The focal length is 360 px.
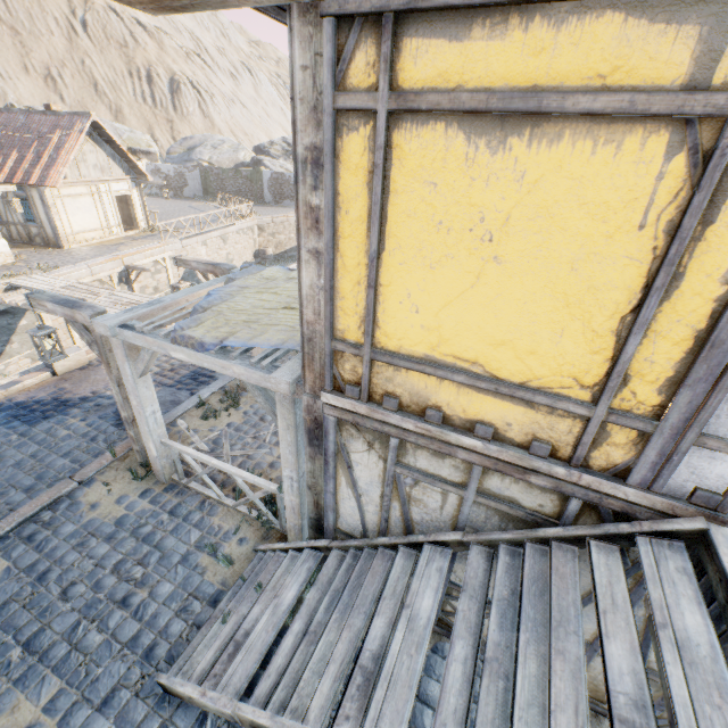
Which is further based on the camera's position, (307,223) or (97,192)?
(97,192)

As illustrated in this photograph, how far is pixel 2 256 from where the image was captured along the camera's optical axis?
16016mm

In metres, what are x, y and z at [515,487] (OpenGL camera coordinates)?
(1.30, -1.06, -3.12)

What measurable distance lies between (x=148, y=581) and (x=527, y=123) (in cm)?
638

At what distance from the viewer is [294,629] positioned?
362 cm

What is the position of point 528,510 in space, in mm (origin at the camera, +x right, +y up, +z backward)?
(1431, -1272, -3168)

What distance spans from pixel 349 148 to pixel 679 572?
354 centimetres

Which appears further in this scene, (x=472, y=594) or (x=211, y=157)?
(x=211, y=157)

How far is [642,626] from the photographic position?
322cm

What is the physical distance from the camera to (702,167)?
1.83 m

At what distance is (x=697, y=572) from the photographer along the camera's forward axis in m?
2.51

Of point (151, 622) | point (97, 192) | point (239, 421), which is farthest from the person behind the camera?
point (97, 192)

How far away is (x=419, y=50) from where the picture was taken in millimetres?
2088

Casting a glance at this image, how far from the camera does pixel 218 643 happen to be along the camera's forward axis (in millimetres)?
4023

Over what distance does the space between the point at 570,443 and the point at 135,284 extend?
69.1ft

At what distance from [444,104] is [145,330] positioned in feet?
13.9

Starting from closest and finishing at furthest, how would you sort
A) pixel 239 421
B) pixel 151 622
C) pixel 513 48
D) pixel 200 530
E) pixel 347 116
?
1. pixel 513 48
2. pixel 347 116
3. pixel 151 622
4. pixel 200 530
5. pixel 239 421

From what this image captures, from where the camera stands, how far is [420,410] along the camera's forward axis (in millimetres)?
3215

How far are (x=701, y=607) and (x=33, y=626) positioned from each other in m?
6.59

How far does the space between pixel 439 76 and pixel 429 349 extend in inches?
68.8

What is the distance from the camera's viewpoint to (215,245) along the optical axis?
24.6m

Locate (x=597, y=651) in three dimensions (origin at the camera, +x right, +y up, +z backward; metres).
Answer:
(2.27, -2.79, -3.53)

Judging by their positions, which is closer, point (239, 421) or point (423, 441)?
point (423, 441)
